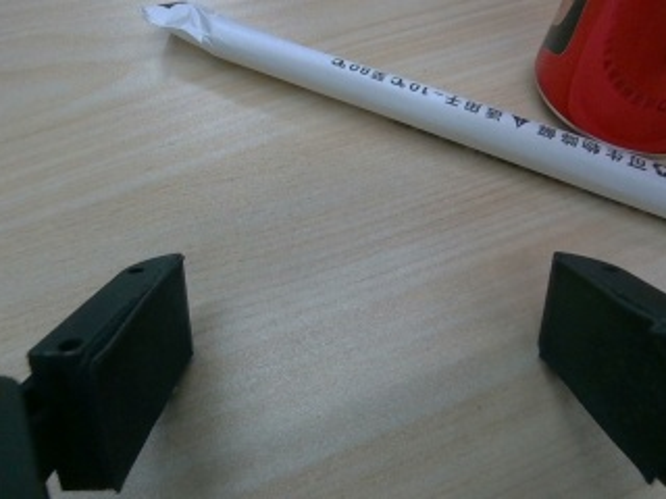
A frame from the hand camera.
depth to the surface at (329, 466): 9.1 centimetres
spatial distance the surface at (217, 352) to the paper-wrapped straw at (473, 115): 9.0 centimetres
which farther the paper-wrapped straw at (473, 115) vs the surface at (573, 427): the paper-wrapped straw at (473, 115)
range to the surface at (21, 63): 14.8 centimetres
